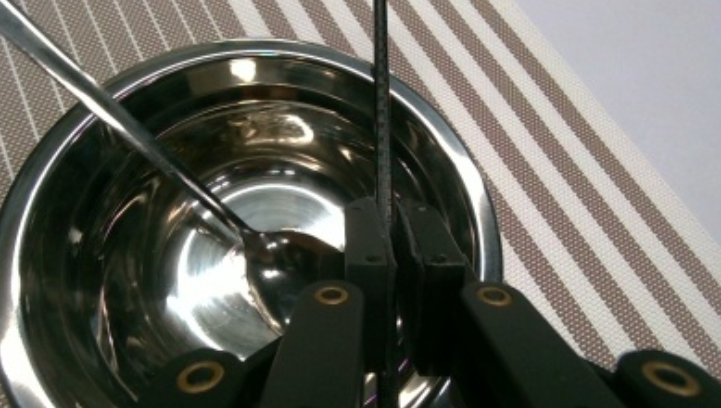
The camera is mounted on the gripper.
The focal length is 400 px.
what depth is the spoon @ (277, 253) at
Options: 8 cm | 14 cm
14 cm
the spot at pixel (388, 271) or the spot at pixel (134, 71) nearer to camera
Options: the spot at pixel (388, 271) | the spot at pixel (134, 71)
the spot at pixel (388, 271)
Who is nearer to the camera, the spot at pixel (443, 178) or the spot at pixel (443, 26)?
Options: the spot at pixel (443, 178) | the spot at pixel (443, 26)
the spot at pixel (443, 178)
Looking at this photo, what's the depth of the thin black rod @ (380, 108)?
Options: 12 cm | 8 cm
12 cm
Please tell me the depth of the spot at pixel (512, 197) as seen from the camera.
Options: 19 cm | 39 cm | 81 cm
19 cm
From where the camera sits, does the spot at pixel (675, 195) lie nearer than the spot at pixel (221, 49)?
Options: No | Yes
No
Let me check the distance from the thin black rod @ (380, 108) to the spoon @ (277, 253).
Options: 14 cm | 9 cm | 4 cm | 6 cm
6 cm
